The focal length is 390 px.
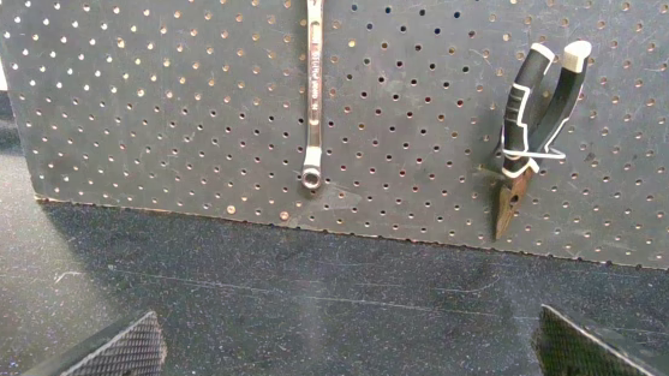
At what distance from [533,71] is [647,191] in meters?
0.167

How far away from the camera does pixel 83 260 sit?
327mm

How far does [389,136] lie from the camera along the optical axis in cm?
33.0

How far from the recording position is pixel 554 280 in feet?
1.062

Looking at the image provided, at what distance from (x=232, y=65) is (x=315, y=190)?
0.129 metres

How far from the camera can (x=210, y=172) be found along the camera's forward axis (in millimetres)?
366

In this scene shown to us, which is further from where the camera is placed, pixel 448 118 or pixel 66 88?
pixel 66 88

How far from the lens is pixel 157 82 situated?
0.340 meters

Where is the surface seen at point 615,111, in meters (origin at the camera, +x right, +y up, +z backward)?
(0.219, 0.060, -0.297)

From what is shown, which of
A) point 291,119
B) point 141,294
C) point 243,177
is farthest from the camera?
point 243,177

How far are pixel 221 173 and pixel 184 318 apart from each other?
13.7cm

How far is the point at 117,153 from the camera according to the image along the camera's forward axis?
372 mm

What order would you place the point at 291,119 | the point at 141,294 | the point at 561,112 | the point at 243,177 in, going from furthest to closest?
the point at 243,177 > the point at 291,119 > the point at 141,294 > the point at 561,112

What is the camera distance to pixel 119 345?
0.276 ft

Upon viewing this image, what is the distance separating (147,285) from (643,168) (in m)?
0.409

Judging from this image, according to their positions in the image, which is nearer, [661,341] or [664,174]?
[661,341]

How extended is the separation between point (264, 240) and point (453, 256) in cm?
17.1

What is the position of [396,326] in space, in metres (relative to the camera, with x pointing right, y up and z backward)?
(0.045, -0.100, -0.281)

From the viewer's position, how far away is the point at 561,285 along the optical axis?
318 millimetres

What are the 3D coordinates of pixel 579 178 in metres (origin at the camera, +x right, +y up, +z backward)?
(0.205, 0.008, -0.320)

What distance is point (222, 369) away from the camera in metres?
0.248

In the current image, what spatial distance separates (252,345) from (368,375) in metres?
0.079
